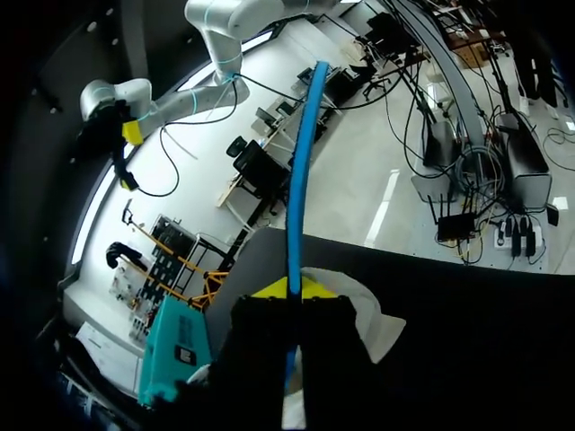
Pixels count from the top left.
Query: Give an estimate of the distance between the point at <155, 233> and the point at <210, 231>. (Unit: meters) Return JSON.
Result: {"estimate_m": 0.93}
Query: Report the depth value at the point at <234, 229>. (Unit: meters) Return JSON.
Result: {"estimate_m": 3.08}
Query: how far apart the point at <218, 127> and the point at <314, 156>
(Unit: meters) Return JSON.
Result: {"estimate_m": 1.73}
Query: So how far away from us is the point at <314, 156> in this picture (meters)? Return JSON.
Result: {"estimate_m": 3.09}
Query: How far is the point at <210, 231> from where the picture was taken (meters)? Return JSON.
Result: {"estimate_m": 2.88}
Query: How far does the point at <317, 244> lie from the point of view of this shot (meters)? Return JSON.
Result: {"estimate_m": 0.35}
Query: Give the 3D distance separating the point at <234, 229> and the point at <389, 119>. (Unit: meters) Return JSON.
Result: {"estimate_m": 2.84}
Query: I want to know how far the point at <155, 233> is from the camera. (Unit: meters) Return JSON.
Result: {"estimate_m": 2.19}
